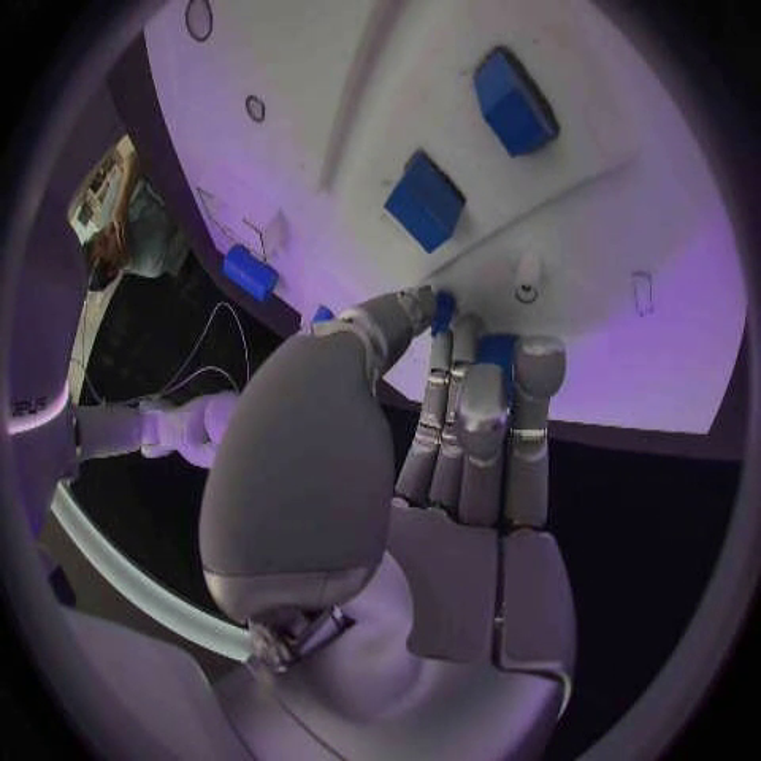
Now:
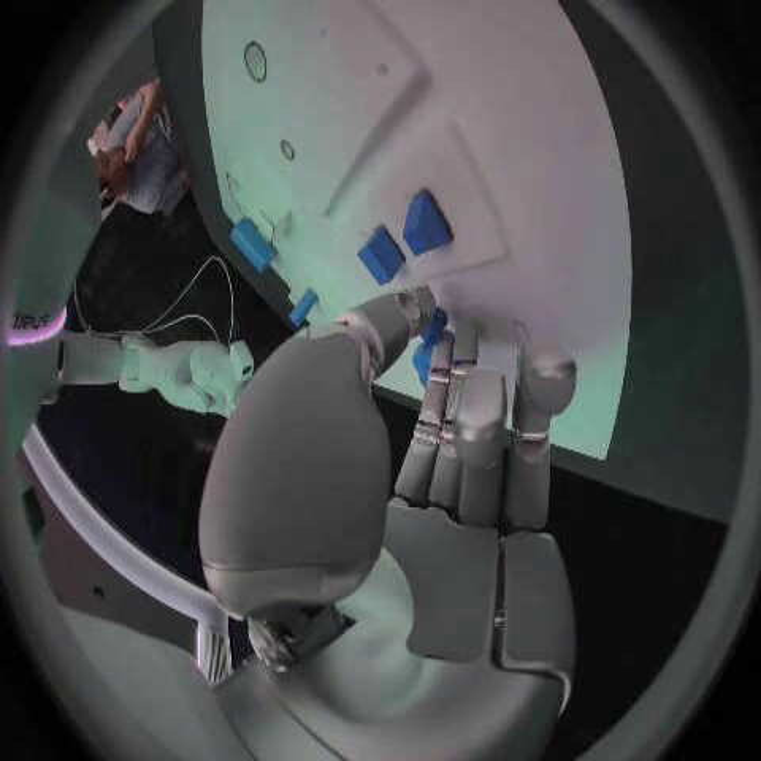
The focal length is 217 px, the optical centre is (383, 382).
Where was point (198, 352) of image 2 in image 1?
[214, 405]
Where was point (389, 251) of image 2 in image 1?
[439, 186]
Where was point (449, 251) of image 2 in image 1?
[548, 156]
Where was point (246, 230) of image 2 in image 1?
[238, 257]
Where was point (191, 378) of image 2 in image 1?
[207, 434]
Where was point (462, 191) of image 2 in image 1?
[562, 45]
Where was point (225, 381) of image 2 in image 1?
hidden
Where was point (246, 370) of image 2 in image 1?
hidden
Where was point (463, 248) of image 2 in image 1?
[572, 149]
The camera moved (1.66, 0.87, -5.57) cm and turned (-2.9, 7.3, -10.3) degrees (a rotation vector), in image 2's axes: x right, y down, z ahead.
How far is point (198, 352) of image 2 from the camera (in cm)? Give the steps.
In image 1: (214, 405)
Lens distortion: too large to triangulate
Depth ≈ 32.7 cm
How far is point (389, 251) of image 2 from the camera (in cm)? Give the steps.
In image 1: (439, 186)
Lens distortion: too large to triangulate
Depth ≈ 11.4 cm
